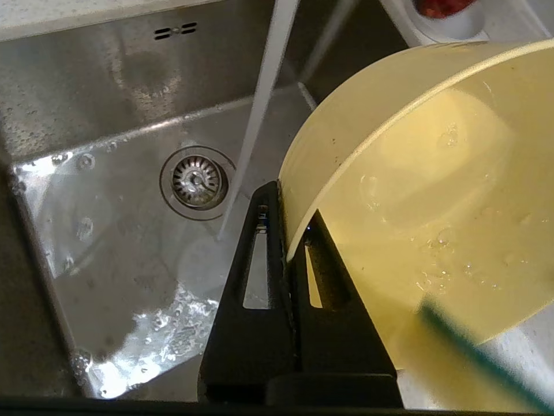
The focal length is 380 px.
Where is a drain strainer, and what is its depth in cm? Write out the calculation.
Position in the image: (197, 168)
Endpoints: (184, 216), (204, 147)
Size in pixels = sqrt((204 - 184)^2 + (216 - 147)^2) = 72 px
True size: about 11.2 cm
Distance = focal length * true size / size in pixels = 380 * 11.2 / 72 = 59.1 cm
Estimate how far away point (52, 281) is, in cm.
48.0
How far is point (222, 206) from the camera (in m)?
0.555
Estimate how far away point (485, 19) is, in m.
0.467
